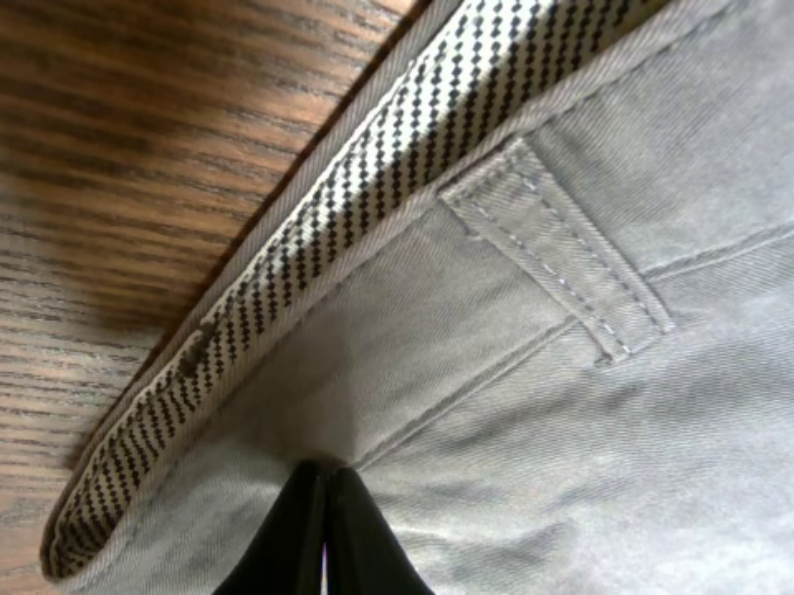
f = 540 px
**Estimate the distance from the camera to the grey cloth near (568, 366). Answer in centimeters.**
Close to 8.8 centimetres.

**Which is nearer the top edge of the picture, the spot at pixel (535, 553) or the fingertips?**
The fingertips are nearer the top of the picture than the spot at pixel (535, 553).

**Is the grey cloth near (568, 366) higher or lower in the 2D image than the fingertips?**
The grey cloth near (568, 366) is higher in the 2D image.

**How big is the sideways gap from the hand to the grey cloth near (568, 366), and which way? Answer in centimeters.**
About 4.0 centimetres to the right.

